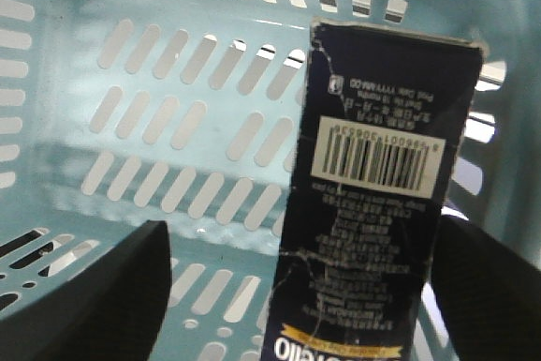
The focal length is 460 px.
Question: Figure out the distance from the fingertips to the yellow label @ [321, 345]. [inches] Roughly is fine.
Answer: 1 inch.

